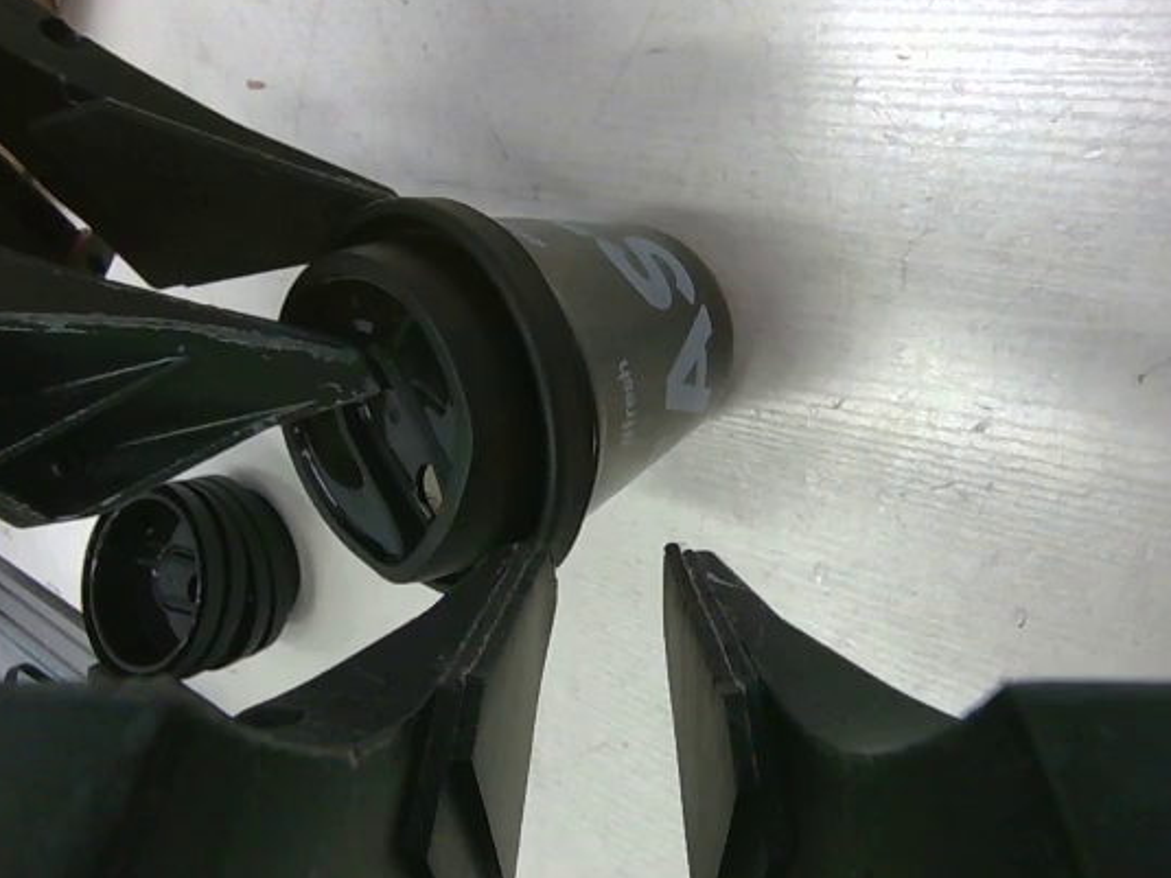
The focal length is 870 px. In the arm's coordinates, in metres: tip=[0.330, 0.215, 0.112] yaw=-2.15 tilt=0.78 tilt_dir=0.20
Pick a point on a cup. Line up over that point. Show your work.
Cup: at (567, 364)
Going straight down, the gripper lands at: (816, 367)
Offset right in the image ≈ -0.012 m
Offset up in the image ≈ 0.022 m
Image right, in the arm's axes = (cos(yaw), sin(yaw)) = (cos(-2.15), sin(-2.15)) = (-0.547, -0.837)
Image up, in the arm's axes = (-sin(yaw), cos(yaw)) = (0.837, -0.547)
Move = offset right × image right + offset up × image up = -0.012 × (-0.547, -0.837) + 0.022 × (0.837, -0.547) = (0.025, -0.002) m
New position = tip + move = (0.330, 0.215) + (0.025, -0.002) = (0.355, 0.213) m
Distance to move = √(0.025² + (-0.002)²) = 0.025 m
Already lined up (within 0.02 m)? 0.025 ≥ 0.02, so no
